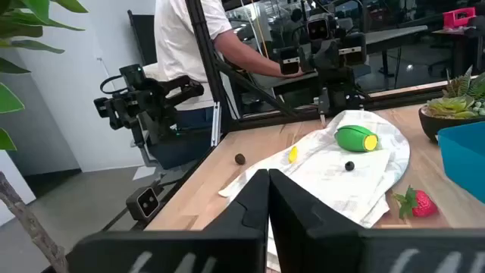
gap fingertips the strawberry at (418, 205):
279 millimeters
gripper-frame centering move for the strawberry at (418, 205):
right by 196 millimeters and down by 127 millimeters
